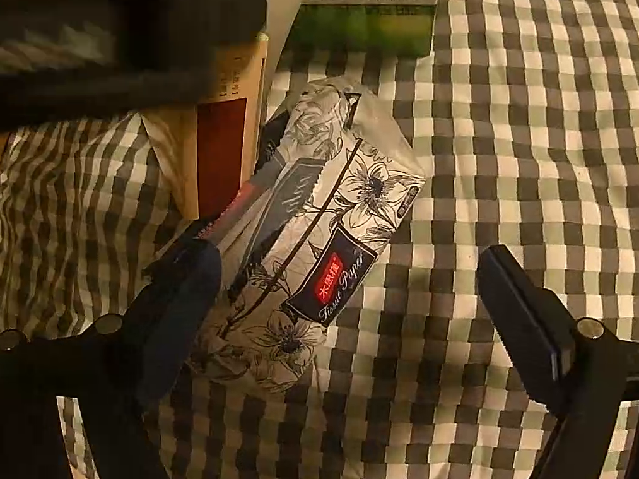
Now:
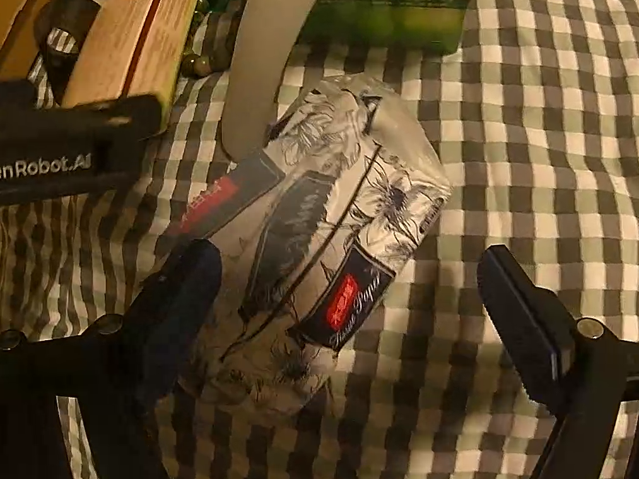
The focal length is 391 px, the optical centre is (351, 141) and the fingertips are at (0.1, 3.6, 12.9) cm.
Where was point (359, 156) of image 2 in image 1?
[341, 149]
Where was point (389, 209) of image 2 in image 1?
[369, 196]
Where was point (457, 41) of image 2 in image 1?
[428, 45]
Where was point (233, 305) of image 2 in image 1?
[229, 282]
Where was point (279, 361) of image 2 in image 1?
[274, 336]
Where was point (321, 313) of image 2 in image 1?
[310, 289]
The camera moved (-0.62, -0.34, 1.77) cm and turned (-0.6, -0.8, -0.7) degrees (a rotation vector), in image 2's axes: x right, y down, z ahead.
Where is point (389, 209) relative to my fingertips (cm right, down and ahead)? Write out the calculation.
Same point in image 1: (369, 196)
Lens distortion: too large to triangulate
Depth by eye ≈ 12.6 cm
Right of the camera = (x - centre x) × depth / focal length = (389 - 351) × 12.6 / 391 = 1.2 cm
Down from the camera = (y - centre y) × depth / focal length = (209 - 141) × 12.6 / 391 = 2.2 cm
From the fingertips = (right, down, depth) - fingertips = (1.2, 2.2, 12.6) - (0.1, 3.6, 12.9) = (1.1, -1.4, -0.3) cm
Would the fingertips close on that exact spot? maybe
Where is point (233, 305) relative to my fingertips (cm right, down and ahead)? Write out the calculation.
Same point in image 1: (229, 282)
Lens distortion: large, but it has little effect on this depth
With the camera's turn undone = (229, 282) rotated by (0.6, 0.8, 0.7) degrees = (234, 275)
Parallax in y = 275 - 305 = -30 px
Pixels from centre = 275 - 141 = 134 px
Depth = (focal length × move down - pixels from centre × move ahead) / parallax = (391 × (-0.34) - 134 × 1.77) / (-30) = (-132.94 - 237.18) / (-30) = -370.12 / (-30) = 12.3 cm
Right of the camera ≈ -4.1 cm
Down from the camera ≈ 5.7 cm
From the fingertips = (right, down, depth) - fingertips = (-4.1, 5.7, 12.3) - (0.1, 3.6, 12.9) = (-4.2, 2.1, -0.6) cm
Would the fingertips close on that exact spot? no
